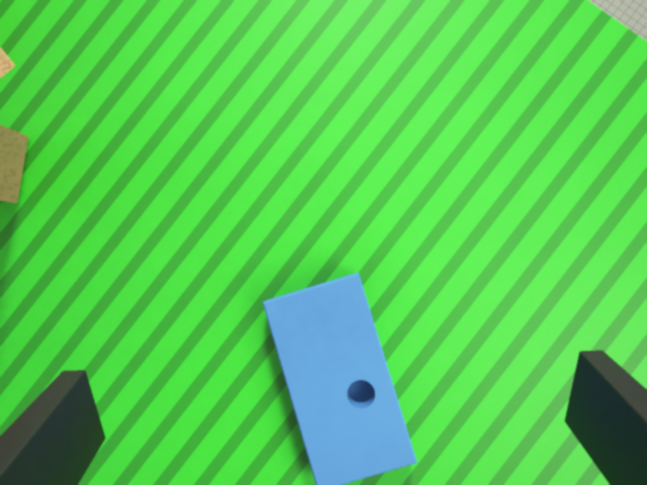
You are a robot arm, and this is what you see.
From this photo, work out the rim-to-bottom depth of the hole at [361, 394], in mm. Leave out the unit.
6
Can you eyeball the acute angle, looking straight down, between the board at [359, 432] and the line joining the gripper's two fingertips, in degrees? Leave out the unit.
75
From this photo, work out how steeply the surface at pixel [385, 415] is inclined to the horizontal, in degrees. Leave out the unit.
0
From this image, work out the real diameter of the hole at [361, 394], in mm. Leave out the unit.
9
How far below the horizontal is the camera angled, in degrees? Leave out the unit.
86
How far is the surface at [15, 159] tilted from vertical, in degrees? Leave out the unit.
0
